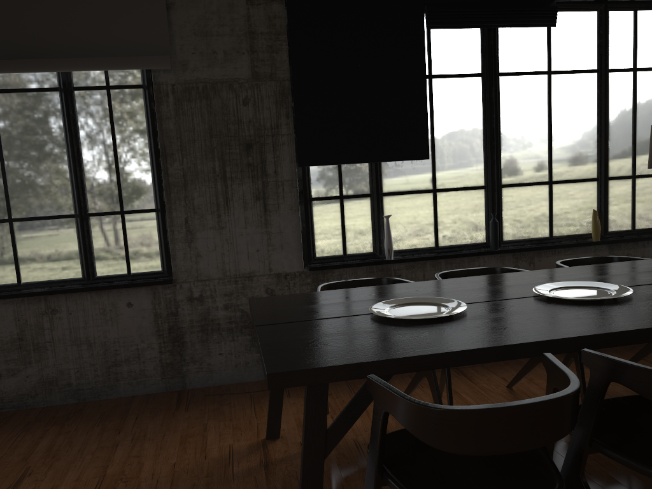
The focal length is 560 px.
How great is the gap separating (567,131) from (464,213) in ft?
4.26

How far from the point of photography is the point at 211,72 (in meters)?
4.72

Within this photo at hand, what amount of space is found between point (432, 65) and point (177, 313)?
320 centimetres

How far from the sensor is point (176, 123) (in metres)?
4.72

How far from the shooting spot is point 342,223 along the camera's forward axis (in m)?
5.17

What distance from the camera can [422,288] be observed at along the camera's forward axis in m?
3.74

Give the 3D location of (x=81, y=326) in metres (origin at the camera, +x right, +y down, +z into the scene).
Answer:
(-2.08, 0.54, 4.79)

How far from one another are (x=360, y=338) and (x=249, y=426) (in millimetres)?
1882

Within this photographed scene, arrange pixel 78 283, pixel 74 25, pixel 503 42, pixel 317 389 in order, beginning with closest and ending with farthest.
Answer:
pixel 317 389
pixel 74 25
pixel 78 283
pixel 503 42

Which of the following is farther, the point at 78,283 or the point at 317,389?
the point at 78,283

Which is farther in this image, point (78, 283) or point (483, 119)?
point (483, 119)

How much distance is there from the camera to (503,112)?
17.5 feet

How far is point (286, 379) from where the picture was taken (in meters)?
2.23

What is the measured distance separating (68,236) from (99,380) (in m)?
1.26

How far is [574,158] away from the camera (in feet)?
18.1

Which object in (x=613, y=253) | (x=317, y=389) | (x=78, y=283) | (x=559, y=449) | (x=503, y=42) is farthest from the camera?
(x=613, y=253)

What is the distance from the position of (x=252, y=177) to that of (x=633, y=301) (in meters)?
3.10

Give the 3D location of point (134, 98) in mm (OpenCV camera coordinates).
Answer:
(-1606, -1379, 4736)

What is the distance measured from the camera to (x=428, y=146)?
16.9 feet

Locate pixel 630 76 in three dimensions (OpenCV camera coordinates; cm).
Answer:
(297, -182, 551)

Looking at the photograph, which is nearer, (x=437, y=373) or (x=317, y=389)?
(x=317, y=389)

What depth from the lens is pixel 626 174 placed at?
563 cm

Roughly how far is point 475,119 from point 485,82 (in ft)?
1.14
